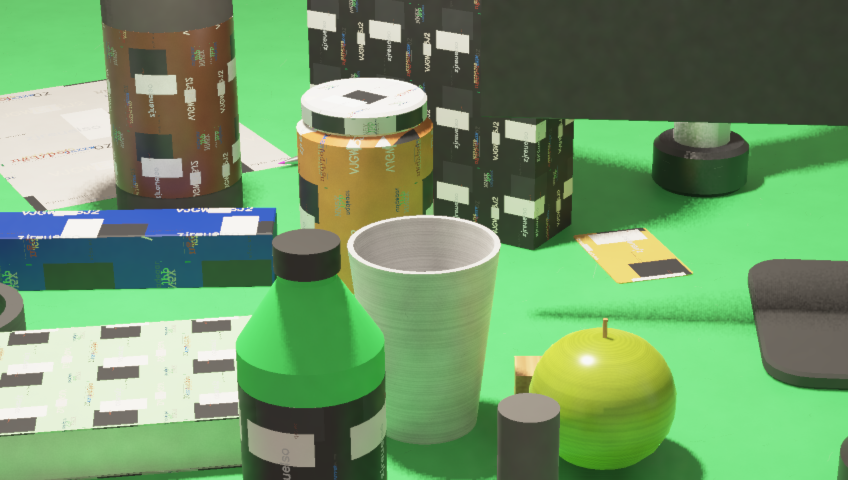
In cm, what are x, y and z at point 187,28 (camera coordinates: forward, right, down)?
(107.5, -15.4, -13.8)

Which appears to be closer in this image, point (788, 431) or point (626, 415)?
point (626, 415)

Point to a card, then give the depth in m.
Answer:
(632, 255), 1.118 m

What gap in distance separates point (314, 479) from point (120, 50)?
44.8 centimetres

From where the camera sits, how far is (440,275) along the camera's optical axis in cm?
83.3

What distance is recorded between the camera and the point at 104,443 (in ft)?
2.779

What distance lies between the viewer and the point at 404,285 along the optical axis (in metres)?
0.836

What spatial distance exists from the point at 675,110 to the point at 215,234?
0.306 metres

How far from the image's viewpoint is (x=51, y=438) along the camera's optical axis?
0.842 m

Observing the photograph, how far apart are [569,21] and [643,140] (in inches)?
15.83

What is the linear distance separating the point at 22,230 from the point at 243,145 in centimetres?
29.9

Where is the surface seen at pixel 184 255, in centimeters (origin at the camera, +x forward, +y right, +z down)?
(106.6, -15.5, 1.0)

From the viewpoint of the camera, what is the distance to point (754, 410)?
3.002 feet

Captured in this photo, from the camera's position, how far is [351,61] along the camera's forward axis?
115.8 cm

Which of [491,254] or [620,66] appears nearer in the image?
[491,254]

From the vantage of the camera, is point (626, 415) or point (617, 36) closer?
point (626, 415)

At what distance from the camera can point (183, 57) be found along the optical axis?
3.546 ft

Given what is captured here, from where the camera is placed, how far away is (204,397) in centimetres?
87.1

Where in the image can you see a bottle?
[311, 372]
